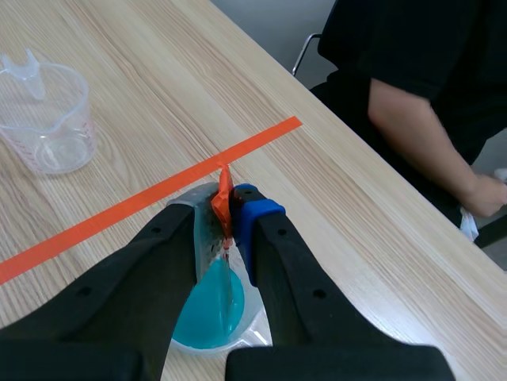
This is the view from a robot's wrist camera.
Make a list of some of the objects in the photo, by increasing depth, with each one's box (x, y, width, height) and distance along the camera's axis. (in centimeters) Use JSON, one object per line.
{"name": "cup with teal liquid", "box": [171, 247, 92, 108], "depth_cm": 27.6}
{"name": "orange tape strip", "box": [0, 117, 302, 168], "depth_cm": 29.1}
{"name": "clear plastic measuring cup", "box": [0, 49, 96, 125], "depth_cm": 36.9}

